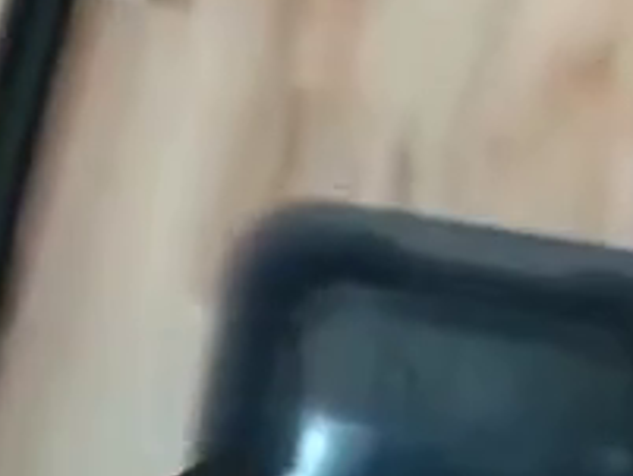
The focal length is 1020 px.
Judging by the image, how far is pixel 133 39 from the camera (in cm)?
42.5

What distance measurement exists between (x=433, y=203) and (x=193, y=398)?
11.9cm

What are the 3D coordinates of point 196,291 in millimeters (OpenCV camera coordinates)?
(-45, 21, 400)

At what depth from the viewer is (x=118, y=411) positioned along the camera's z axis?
1.285ft

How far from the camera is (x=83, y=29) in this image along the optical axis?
1.401 ft

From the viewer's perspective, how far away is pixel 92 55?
425 millimetres

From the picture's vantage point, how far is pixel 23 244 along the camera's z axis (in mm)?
409

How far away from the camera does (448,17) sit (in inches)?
16.48

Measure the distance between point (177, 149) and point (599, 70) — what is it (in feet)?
0.563

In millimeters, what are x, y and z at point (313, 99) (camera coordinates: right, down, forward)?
(0, -54, 414)

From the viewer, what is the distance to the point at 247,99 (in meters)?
0.416

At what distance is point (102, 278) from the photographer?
0.404 m

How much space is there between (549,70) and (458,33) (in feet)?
0.131

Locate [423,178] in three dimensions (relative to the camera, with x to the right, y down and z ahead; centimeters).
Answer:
(4.3, -2.3, 40.4)

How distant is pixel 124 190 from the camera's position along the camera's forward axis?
1.349 ft
